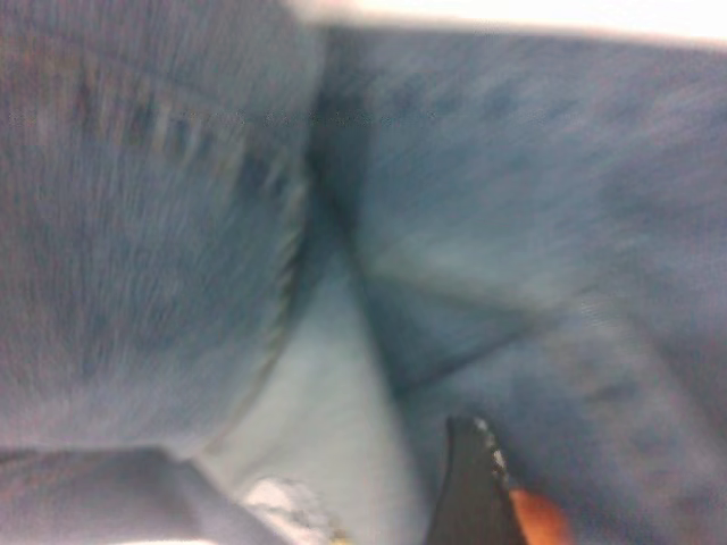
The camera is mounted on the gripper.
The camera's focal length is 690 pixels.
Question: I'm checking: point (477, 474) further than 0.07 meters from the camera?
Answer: yes

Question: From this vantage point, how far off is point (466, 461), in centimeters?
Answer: approximately 10.5 centimeters

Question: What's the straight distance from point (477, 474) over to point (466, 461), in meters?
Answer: approximately 0.004 meters

